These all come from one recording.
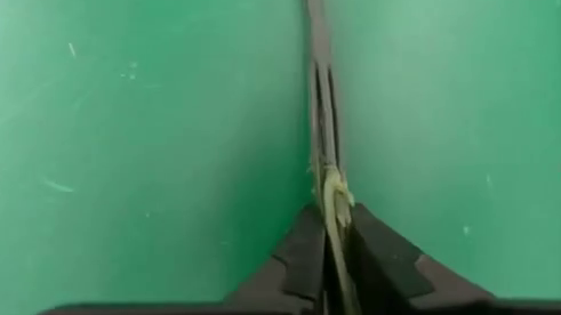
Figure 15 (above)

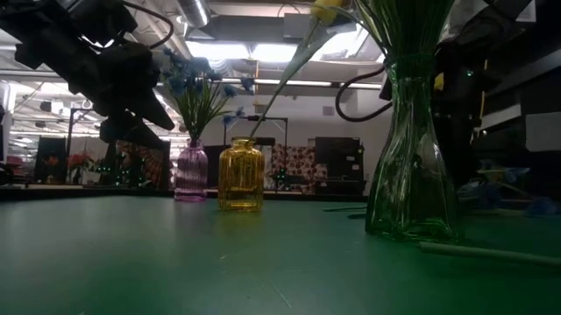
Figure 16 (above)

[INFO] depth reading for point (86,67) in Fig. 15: 0.091 meters
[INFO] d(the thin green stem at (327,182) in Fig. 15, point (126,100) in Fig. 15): 0.054 meters
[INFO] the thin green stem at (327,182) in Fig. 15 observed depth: 0.093 meters
